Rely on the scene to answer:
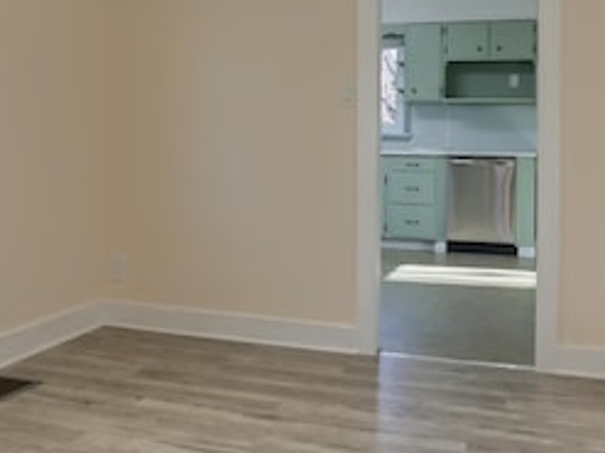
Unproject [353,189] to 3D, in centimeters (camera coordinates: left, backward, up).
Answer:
(-27, -401, 20)

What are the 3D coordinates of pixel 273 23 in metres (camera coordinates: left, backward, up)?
(0.16, -4.06, 1.10)

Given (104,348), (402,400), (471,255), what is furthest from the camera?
(471,255)

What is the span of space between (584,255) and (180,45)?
94.6 inches

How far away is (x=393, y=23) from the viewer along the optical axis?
796cm

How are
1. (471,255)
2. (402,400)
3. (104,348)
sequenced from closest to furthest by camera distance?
(402,400), (104,348), (471,255)

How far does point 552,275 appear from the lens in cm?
372

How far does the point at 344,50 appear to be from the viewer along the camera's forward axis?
12.9ft

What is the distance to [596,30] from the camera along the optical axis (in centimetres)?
355

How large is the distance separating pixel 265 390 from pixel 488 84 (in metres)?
5.35

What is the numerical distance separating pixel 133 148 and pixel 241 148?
26.7 inches

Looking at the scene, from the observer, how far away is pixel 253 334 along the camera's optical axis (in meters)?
4.29

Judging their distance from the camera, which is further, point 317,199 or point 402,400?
point 317,199

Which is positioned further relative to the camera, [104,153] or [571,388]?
[104,153]

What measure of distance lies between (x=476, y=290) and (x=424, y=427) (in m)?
2.78

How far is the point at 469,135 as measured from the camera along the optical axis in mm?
8031

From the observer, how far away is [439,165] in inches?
294

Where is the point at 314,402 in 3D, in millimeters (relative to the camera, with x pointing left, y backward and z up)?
(-51, -3337, -728)

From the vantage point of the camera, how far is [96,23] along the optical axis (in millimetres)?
4287

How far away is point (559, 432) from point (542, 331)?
80 cm

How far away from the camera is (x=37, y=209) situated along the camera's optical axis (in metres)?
3.96

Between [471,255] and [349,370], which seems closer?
[349,370]

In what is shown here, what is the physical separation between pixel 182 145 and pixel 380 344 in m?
1.55
